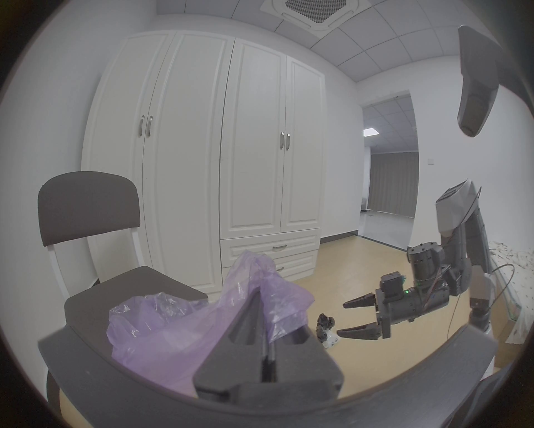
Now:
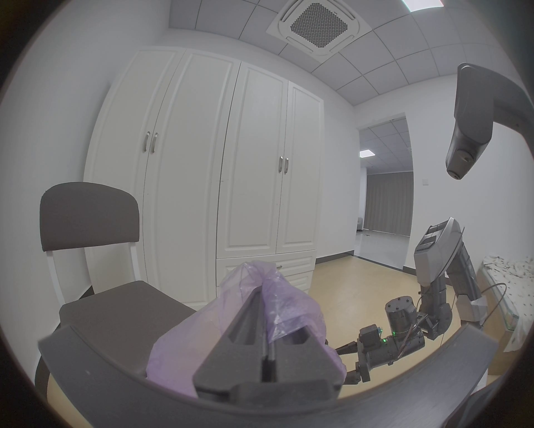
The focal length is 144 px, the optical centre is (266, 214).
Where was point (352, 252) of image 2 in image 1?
[356, 231]
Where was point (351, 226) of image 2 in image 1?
[355, 206]
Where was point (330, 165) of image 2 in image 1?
[333, 143]
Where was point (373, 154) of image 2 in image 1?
[377, 132]
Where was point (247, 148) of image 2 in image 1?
[246, 125]
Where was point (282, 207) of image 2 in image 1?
[285, 184]
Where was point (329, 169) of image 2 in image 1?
[332, 147]
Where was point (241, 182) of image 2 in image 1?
[242, 160]
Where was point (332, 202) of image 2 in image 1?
[336, 181]
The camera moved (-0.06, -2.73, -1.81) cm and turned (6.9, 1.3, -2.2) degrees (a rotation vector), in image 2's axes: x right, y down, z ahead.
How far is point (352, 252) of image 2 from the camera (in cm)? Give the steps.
In image 1: (356, 231)
Lens distortion: too large to triangulate
Depth by eye ~ 240.9 cm
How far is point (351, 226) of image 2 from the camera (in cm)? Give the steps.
In image 1: (355, 206)
Lens distortion: too large to triangulate
Depth by eye ~ 229.2 cm
